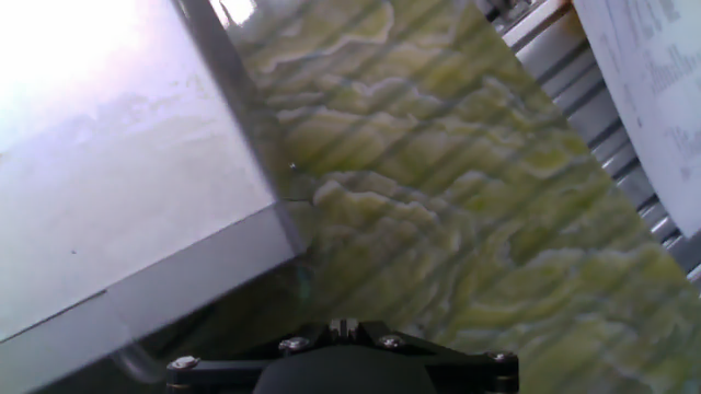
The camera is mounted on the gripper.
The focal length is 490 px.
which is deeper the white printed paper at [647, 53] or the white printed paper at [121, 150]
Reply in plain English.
My answer is the white printed paper at [647, 53].
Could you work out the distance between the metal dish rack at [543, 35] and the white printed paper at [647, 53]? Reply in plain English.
My estimate is 10.0 cm.
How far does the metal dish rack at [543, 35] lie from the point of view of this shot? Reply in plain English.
Looks like 48.8 cm.
